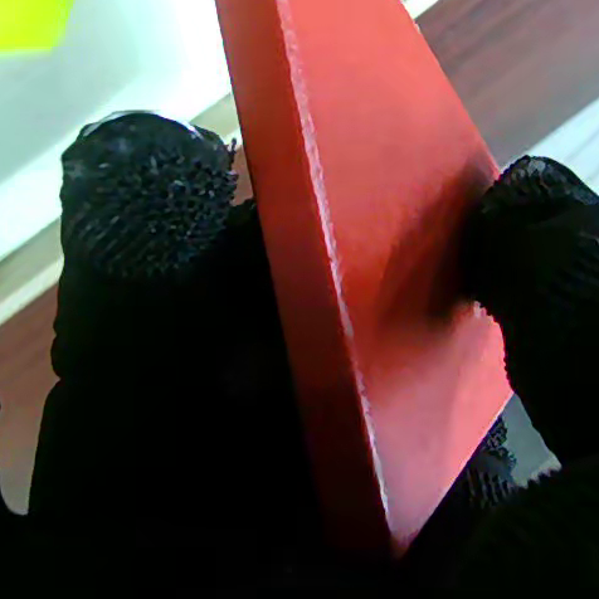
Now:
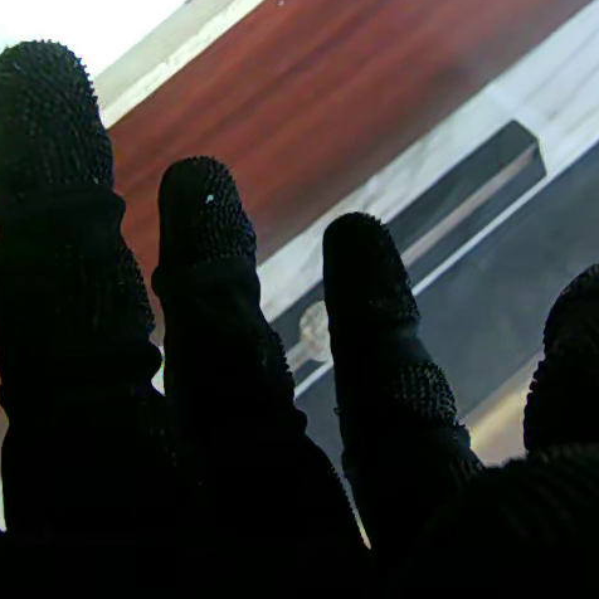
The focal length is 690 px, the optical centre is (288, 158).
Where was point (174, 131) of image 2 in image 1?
hidden
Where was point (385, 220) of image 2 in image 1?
hidden
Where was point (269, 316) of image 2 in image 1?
hidden
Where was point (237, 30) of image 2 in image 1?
hidden
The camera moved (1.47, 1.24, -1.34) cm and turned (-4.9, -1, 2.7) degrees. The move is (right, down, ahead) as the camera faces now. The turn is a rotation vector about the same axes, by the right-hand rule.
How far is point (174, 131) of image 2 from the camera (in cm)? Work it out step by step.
Match in image 1: hidden, so can't triangulate
Depth ≈ 25.8 cm
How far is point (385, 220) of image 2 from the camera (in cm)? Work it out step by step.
Match in image 1: hidden, so can't triangulate
Depth ≈ 50.5 cm
